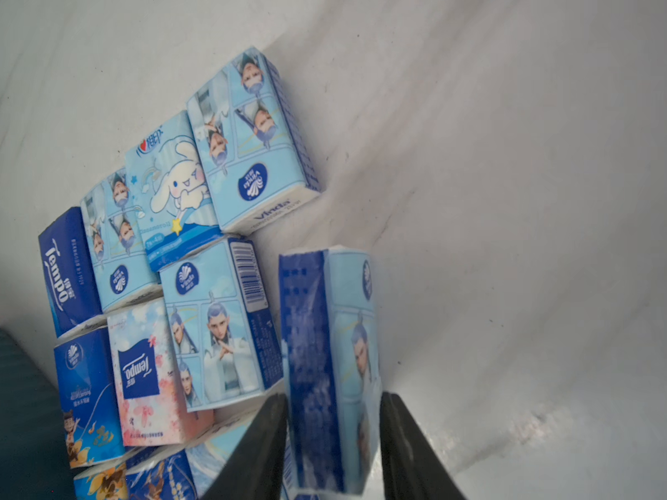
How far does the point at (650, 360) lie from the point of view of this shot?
4.0 inches
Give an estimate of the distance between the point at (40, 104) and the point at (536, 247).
16.1 inches
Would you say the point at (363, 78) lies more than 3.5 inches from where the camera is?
yes
